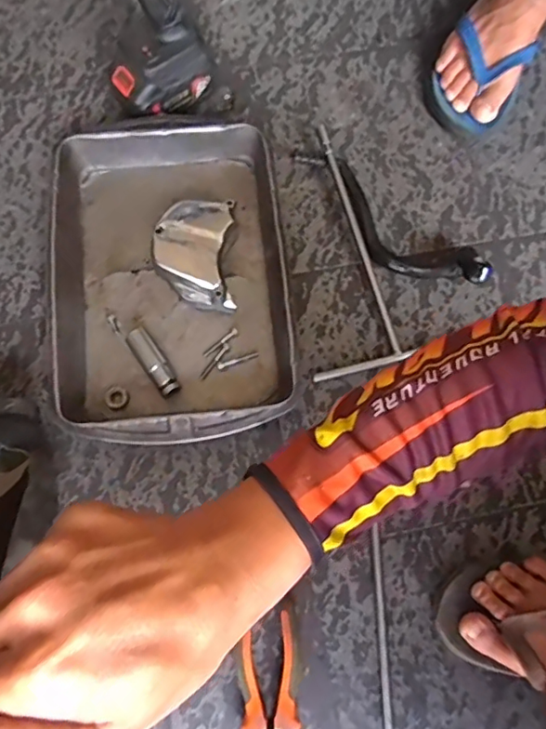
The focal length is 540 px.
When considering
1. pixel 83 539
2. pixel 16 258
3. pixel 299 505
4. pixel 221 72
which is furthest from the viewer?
pixel 221 72

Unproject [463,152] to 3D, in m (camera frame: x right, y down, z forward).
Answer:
(0.232, -0.257, 0.660)

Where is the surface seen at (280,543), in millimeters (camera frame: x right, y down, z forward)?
(4, 80, 244)

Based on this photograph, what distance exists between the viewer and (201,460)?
55.9cm

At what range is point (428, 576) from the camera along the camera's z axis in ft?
1.751

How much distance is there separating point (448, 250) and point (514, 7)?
296 mm

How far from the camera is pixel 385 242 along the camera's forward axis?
632mm

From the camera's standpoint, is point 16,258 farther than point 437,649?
Yes

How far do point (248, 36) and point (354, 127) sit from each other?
19.0cm

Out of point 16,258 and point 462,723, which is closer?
point 462,723

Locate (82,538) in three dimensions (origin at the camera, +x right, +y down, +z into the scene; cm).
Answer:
(-7.5, 6.9, 21.4)

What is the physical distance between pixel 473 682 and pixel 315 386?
31.6 centimetres

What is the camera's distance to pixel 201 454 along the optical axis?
561 millimetres

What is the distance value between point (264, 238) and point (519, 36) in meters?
0.385

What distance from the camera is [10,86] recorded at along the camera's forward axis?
2.202 feet

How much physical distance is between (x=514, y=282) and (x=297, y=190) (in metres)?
0.274

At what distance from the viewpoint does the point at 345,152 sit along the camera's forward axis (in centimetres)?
65.9

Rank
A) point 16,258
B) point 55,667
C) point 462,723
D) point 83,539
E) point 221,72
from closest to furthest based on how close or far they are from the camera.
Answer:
point 55,667 < point 83,539 < point 462,723 < point 16,258 < point 221,72

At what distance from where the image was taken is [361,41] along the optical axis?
70.3cm

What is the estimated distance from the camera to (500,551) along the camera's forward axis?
0.539 metres

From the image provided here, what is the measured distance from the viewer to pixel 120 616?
0.643 feet

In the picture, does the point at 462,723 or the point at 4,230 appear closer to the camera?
the point at 462,723

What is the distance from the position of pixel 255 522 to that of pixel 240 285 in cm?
40.0
